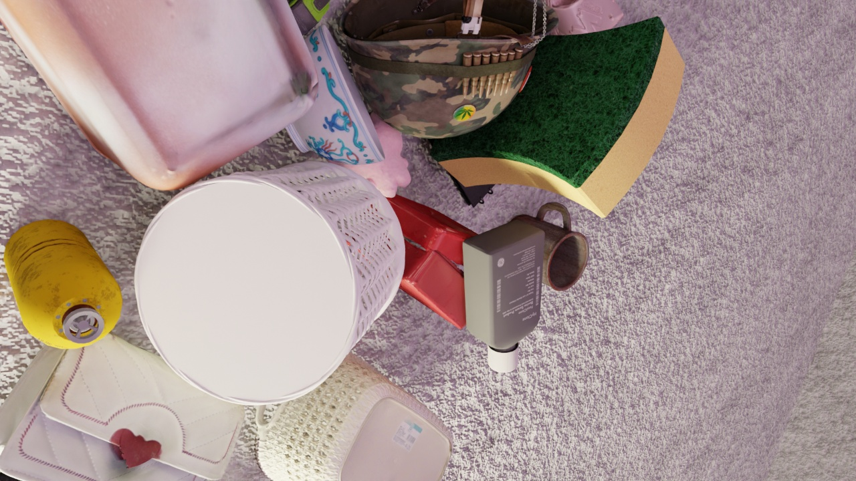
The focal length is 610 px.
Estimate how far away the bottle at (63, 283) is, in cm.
49.9
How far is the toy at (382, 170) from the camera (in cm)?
70.7
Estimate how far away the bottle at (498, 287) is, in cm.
69.8
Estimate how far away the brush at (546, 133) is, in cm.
70.0
